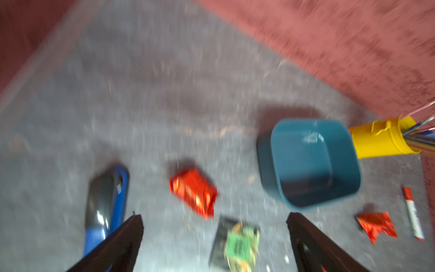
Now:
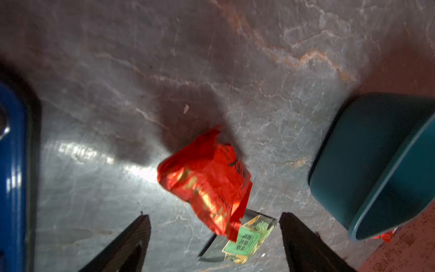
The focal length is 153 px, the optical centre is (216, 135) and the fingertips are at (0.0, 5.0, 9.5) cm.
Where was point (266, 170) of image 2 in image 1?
[230, 187]
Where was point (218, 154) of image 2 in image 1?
[191, 172]
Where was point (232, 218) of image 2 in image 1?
[208, 203]
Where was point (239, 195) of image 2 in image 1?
[208, 191]
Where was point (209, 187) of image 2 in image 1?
[190, 184]
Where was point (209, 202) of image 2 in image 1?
[191, 193]
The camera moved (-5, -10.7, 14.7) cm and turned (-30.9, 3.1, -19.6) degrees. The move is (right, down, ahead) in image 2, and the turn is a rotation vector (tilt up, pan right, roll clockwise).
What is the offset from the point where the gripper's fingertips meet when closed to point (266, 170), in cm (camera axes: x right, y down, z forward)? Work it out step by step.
In image 1: (230, 187)
Lens distortion: small
Corrected for the turn = (230, 187) rotated by (30.9, -3.1, 19.6) degrees = (218, 104)
Parallax in y = 104 - 170 = -66 px
Pixels from centre = 104 - 135 = -31 px
Depth = (focal length · move down - pixels from centre · move ahead) / parallax = (153 · (-10.7) - (-31) · 14.7) / (-66) = (-1637.1 - (-455.7)) / (-66) = -1181.4 / (-66) = 17.9 cm
Right of the camera ≈ 5.9 cm
Down from the camera ≈ 3.8 cm
From the fingertips = (right, down, depth) - fingertips = (5.9, 3.8, 17.9) - (0.0, 5.0, 9.5) = (5.9, -1.2, 8.4) cm
Between the fingers? no
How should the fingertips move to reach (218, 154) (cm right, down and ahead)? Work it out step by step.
In image 1: (191, 172)
Lens distortion: small
Corrected for the turn = (191, 172) rotated by (30.9, -3.1, 19.6) degrees = (185, 76)
Parallax in y = 76 - 154 = -78 px
Pixels from centre = 76 - 135 = -59 px
Depth = (focal length · move down - pixels from centre · move ahead) / parallax = (153 · (-10.7) - (-59) · 14.7) / (-78) = (-1637.1 - (-867.3)) / (-78) = -769.8 / (-78) = 9.9 cm
Right of the camera = (x - centre x) · depth / focal length = (218 - 216) · 9.9 / 153 = 0.1 cm
Down from the camera = (y - centre y) · depth / focal length = (154 - 135) · 9.9 / 153 = 1.2 cm
From the fingertips = (right, down, depth) - fingertips = (0.1, 1.2, 9.9) - (0.0, 5.0, 9.5) = (0.1, -3.8, 0.4) cm
Between the fingers? no
